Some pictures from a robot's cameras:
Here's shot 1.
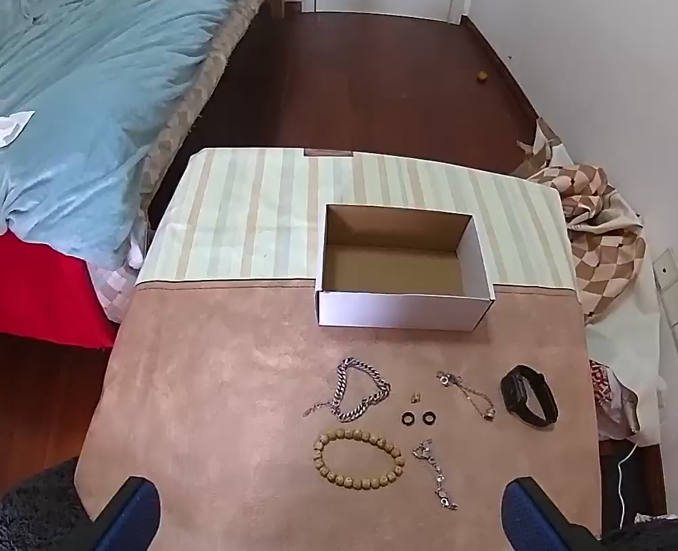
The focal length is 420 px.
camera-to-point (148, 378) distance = 41.3 cm
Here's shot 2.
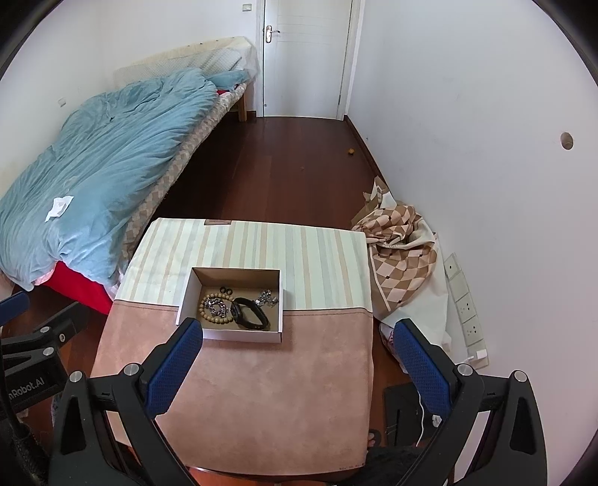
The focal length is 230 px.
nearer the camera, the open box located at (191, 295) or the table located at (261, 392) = the table
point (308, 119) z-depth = 214.6 cm
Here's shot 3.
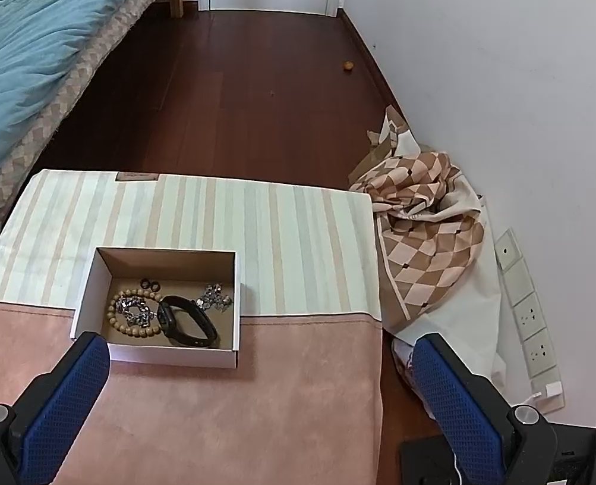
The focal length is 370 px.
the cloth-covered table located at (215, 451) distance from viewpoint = 34.7 cm
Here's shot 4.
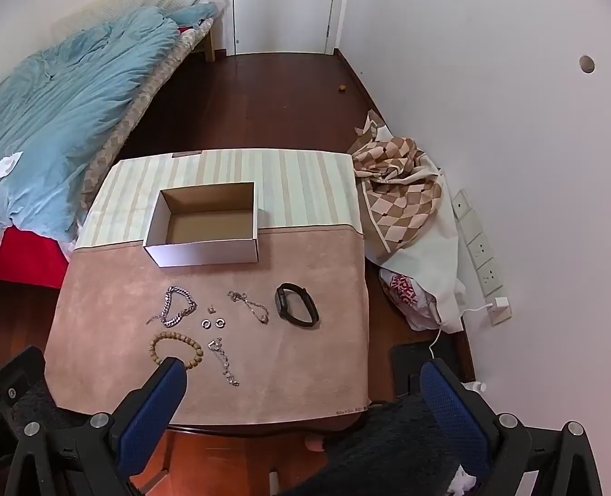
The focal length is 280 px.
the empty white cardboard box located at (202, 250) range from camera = 41.2 cm
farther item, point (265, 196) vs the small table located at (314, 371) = point (265, 196)
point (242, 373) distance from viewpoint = 36.6 cm
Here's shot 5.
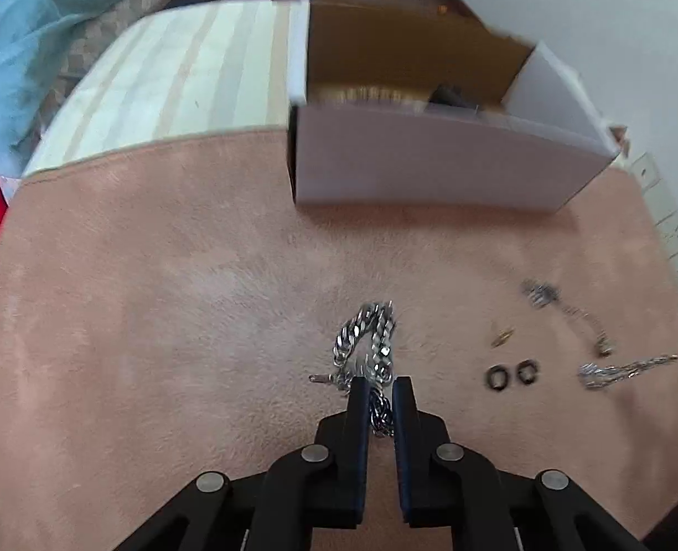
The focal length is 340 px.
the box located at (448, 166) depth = 15.9 cm
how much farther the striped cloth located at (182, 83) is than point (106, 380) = 8.5 cm
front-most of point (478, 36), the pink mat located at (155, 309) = the pink mat located at (155, 309)
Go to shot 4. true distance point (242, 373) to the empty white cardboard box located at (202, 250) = 19.5 cm
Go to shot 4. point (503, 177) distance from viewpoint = 62.4 cm
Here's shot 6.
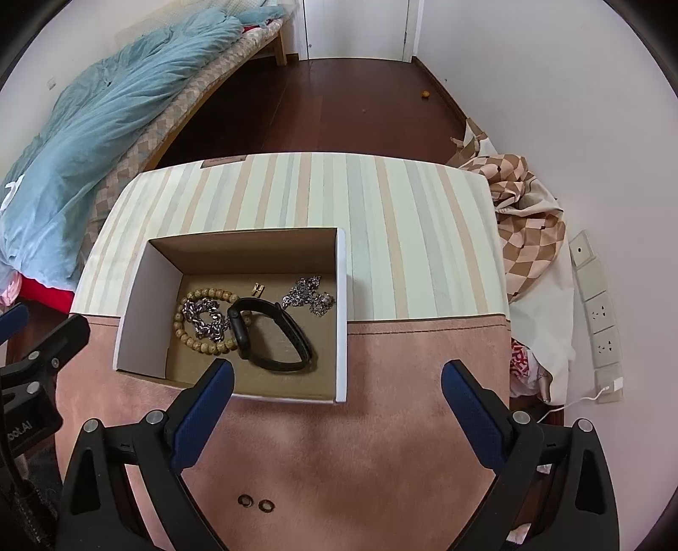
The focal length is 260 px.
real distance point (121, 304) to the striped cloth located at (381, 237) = 31.9 cm
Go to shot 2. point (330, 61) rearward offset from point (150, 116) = 81.4 cm
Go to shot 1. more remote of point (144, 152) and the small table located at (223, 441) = point (144, 152)
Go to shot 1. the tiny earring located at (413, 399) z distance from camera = 41.0 cm
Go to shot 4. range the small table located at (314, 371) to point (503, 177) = 70.7 cm
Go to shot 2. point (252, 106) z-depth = 203.9 cm
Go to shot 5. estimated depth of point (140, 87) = 21.5 cm
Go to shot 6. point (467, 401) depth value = 8.0 cm
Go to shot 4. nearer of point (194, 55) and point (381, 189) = point (381, 189)
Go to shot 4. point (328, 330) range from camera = 41.4 cm
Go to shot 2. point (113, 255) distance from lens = 46.2 cm
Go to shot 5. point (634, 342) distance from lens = 17.2 cm
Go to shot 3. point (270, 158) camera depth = 126.9 cm
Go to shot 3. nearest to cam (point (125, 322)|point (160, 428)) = point (160, 428)
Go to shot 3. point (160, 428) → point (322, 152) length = 114.4 cm
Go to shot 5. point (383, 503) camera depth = 12.6 cm
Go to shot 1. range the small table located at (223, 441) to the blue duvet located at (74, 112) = 49.2 cm
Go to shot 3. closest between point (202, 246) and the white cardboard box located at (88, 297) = the white cardboard box located at (88, 297)
